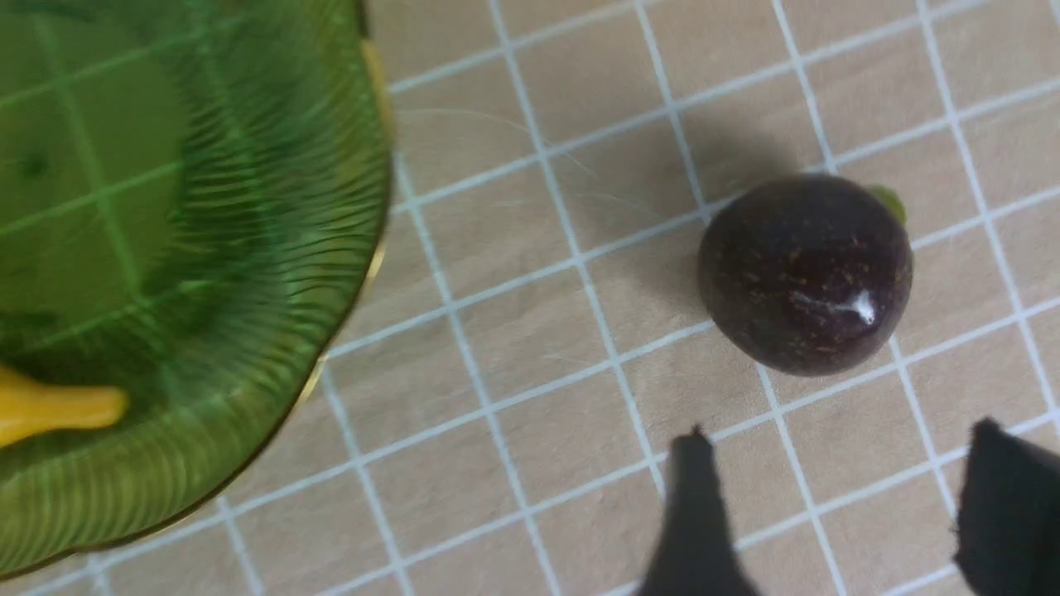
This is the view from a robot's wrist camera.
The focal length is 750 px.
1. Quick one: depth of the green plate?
0.271 metres.
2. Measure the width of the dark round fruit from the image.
0.066 metres.
